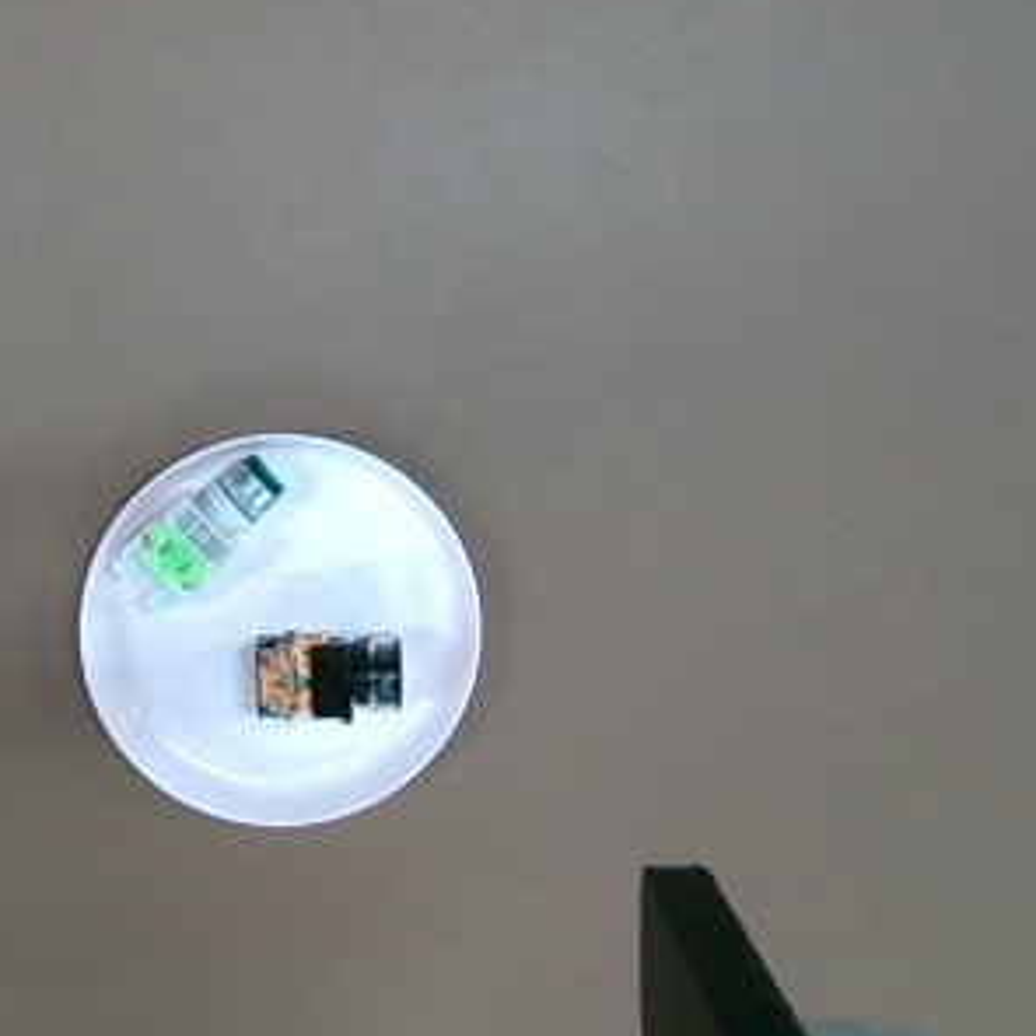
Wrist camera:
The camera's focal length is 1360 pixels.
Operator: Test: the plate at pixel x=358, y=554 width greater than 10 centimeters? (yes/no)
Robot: yes
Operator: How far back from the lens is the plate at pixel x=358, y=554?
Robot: ~63.3 centimeters
